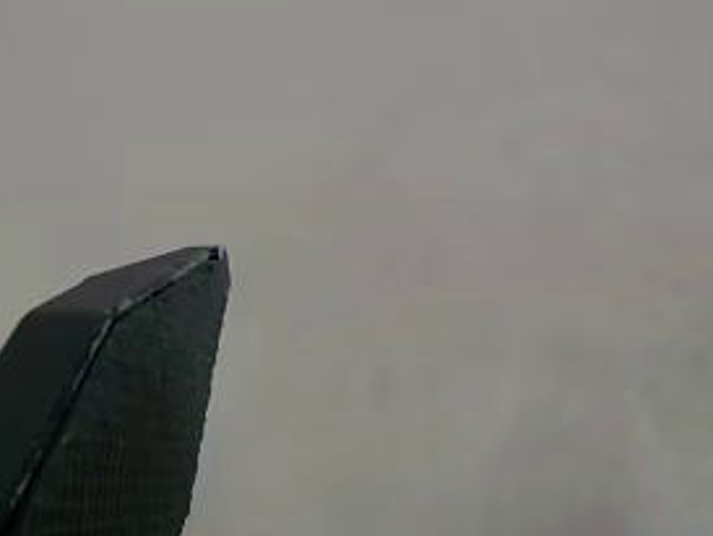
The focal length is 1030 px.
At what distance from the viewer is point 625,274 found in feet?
0.738

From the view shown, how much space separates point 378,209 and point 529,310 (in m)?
0.044

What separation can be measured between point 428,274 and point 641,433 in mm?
56

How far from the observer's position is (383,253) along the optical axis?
0.224 metres

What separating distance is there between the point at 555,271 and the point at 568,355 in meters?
0.025

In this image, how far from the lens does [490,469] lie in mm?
185

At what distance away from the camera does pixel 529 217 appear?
0.237 metres

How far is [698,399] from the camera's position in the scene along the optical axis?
0.656ft

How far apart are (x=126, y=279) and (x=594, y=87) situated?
21.7 centimetres

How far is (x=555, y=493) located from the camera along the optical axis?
0.597 feet

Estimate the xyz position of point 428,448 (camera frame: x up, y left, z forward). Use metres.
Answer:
(-0.033, -0.013, 0.187)

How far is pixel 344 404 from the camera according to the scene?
193 millimetres

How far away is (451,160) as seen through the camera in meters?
0.250

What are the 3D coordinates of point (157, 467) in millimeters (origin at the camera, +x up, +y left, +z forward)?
(-16, 16, 85)

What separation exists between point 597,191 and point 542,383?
66 millimetres

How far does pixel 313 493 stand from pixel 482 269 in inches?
2.69

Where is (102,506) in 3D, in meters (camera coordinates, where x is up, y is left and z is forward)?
(-0.017, 0.017, 0.074)

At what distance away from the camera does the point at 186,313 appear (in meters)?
0.094
